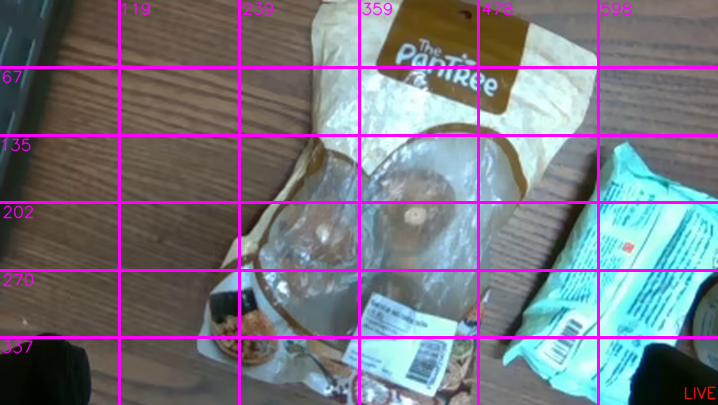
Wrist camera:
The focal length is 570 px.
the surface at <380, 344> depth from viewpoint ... 282 millimetres.
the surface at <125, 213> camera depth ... 317 millimetres.
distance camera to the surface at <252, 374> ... 293 millimetres.
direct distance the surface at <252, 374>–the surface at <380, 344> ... 67 millimetres.
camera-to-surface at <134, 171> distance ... 316 millimetres.
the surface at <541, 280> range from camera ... 316 millimetres.
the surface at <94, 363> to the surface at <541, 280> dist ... 250 millimetres.
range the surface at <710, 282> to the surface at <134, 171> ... 322 millimetres.
